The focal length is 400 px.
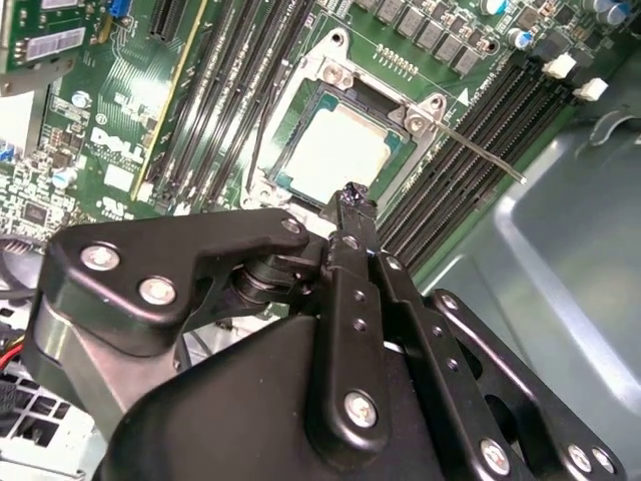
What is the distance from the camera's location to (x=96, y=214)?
0.730 feet

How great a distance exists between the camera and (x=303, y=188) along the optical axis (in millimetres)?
207

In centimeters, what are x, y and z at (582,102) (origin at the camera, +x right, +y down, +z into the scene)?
(11.8, -6.1, 17.6)

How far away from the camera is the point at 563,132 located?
0.647 feet

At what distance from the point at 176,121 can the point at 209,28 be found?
4.6 centimetres

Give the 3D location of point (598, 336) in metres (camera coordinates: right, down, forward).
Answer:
(0.102, 0.036, 0.143)

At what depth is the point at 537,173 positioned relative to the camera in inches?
8.11

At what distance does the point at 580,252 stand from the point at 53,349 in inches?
7.29

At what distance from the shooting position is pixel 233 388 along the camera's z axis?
0.064 m

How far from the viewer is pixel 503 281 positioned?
0.633 ft

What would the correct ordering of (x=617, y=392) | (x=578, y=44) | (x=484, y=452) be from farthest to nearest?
(x=578, y=44) > (x=617, y=392) > (x=484, y=452)

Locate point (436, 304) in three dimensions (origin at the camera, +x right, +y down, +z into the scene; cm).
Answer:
(3.5, 2.0, 12.0)

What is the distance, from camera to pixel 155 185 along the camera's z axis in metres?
0.198

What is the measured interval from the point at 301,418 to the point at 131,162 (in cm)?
18.3

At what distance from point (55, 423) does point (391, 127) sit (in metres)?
0.254

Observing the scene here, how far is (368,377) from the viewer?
71mm

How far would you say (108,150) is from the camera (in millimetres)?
201

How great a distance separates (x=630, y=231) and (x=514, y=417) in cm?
10.1

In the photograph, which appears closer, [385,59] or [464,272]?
[385,59]

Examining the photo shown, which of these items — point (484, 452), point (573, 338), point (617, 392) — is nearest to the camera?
point (484, 452)

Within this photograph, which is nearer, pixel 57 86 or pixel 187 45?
pixel 187 45

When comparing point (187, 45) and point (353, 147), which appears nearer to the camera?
point (187, 45)

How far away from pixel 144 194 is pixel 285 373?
0.151 metres
